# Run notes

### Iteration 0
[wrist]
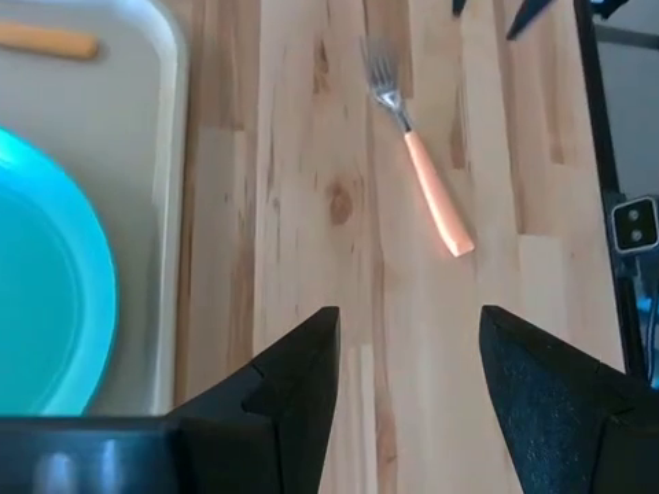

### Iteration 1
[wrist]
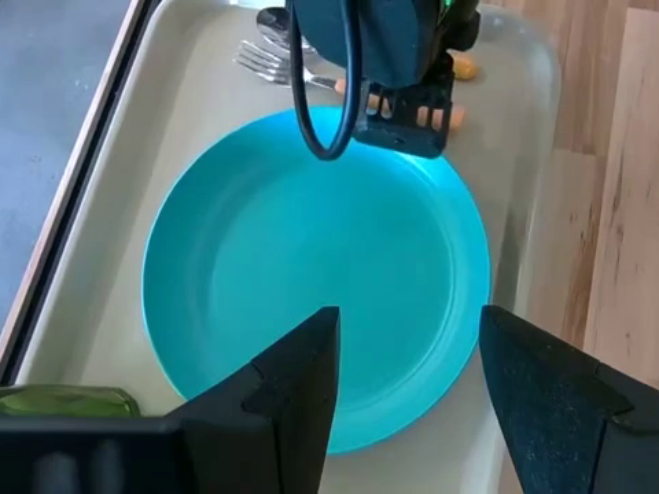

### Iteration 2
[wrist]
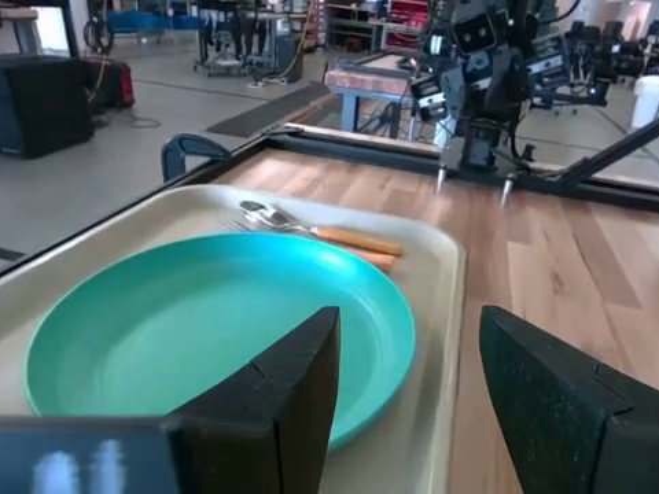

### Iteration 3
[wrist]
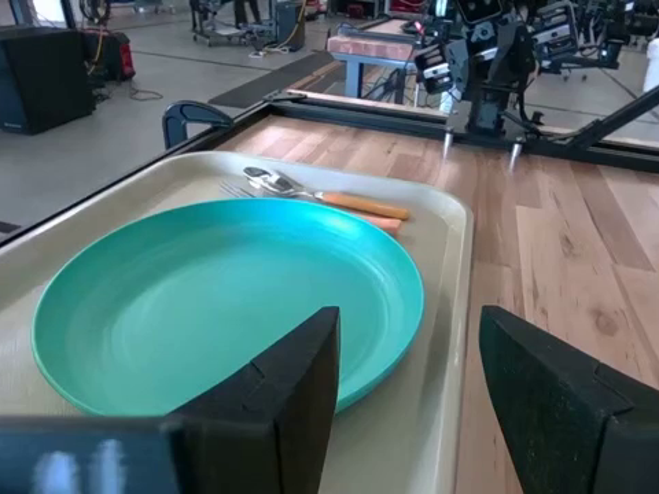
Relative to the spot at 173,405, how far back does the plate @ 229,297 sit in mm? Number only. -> 85
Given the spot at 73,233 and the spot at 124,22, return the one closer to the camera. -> spot at 73,233
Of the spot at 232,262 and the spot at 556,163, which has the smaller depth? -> spot at 232,262
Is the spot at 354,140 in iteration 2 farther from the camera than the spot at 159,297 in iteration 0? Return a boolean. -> true
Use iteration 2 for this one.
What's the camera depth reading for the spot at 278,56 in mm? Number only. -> 5085
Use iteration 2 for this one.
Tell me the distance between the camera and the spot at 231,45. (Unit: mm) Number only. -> 5303
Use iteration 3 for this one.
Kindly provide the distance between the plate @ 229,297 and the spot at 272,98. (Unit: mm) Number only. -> 570
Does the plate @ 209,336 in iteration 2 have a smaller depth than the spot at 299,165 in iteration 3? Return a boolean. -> true
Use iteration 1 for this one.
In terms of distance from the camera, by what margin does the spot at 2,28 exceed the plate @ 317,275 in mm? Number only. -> 1158
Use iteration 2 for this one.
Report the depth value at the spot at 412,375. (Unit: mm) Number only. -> 319
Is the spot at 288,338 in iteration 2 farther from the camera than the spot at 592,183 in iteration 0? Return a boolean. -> false
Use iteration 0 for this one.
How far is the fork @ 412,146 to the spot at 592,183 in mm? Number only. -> 190
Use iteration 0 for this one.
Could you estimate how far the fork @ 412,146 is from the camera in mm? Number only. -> 371
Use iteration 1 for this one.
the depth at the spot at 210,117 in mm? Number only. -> 400
